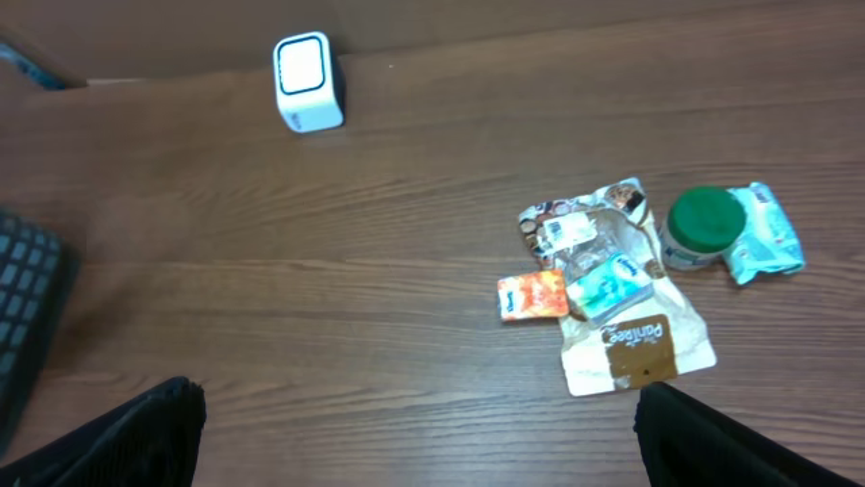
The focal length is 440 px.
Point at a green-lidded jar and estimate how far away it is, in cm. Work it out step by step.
Pixel: (704, 225)
Edge pixels: (664, 261), (731, 194)
Apparent span = sqrt((731 - 664)**2 + (261 - 194)**2) = 95 px
Actual span ~ 9.4 cm
Depth = focal length * actual span / apparent span = 440 * 9.4 / 95 = 43.5 cm
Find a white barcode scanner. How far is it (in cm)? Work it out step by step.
Pixel: (307, 75)
Edge pixels: (300, 34), (316, 130)
Apparent span = sqrt((316 - 300)**2 + (130 - 34)**2) = 97 px
Actual span ~ 14.2 cm
Depth = focal length * actual span / apparent span = 440 * 14.2 / 97 = 64.4 cm
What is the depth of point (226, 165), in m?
0.710
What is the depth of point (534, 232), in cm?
52.6
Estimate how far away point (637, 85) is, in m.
0.605
